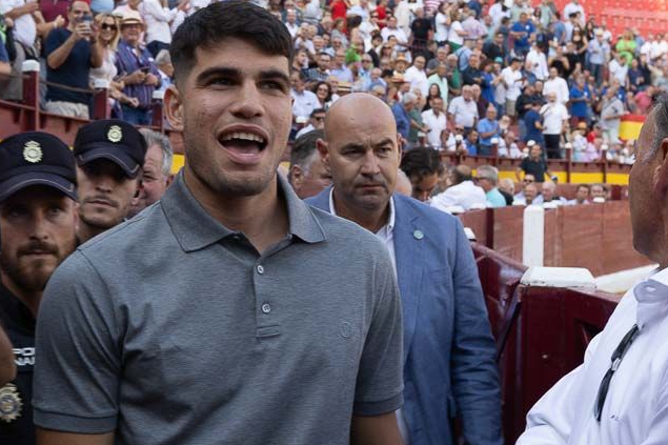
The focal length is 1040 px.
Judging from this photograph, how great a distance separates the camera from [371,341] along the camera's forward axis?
1.79 meters

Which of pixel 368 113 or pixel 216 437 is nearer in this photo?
pixel 216 437

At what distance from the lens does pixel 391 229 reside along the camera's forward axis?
280 cm

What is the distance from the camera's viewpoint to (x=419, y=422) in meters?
2.59

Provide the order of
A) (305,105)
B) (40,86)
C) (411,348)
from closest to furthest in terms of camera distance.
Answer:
(411,348), (40,86), (305,105)

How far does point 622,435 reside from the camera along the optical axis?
5.24ft

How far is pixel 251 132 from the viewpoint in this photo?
1.73 meters

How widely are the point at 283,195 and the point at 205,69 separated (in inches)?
10.1

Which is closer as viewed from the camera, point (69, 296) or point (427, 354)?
point (69, 296)

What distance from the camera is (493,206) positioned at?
11.3 m

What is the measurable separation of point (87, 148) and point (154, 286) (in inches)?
48.9

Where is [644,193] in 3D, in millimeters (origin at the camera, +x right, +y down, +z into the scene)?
(523, -50, 1788)

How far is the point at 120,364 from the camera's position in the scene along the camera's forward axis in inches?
63.5

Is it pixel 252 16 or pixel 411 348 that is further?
pixel 411 348

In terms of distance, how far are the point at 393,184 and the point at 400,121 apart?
10176 millimetres

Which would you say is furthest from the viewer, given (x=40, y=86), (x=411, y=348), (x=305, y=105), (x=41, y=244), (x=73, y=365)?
(x=305, y=105)

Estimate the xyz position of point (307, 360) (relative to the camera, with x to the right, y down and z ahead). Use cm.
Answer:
(-4, 22, 165)

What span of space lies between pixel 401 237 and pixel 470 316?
272 mm

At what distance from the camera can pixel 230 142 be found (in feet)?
5.70

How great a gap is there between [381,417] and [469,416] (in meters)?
0.87

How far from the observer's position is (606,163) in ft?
67.0

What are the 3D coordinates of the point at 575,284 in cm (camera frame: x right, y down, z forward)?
(65, 17, 283)

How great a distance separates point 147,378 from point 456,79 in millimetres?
16309
